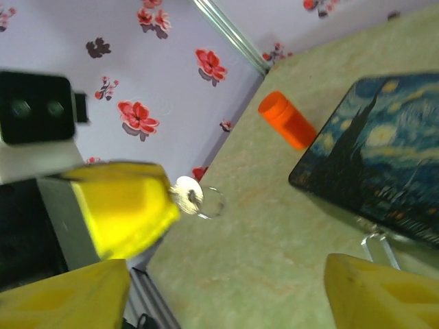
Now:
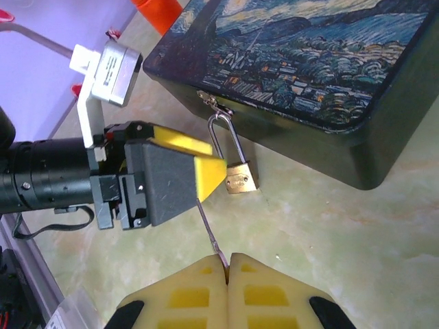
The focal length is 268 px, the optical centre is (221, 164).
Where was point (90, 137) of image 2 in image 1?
moved
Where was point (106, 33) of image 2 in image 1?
[220, 124]
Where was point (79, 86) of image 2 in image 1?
[198, 169]
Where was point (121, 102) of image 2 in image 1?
moved
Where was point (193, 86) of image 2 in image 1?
[353, 212]
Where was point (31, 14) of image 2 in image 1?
[170, 118]
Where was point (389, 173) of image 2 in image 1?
out of view
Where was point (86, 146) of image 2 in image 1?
moved
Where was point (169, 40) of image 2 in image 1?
[311, 160]
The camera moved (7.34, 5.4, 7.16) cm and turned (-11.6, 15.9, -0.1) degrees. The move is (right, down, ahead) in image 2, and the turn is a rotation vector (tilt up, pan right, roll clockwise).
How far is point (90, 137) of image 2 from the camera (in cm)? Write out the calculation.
Same point in image 1: it moved, so can't triangulate
Depth ≈ 18.6 cm
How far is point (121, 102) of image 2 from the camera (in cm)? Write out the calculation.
Same point in image 1: it moved, so can't triangulate
Depth ≈ 19.4 cm
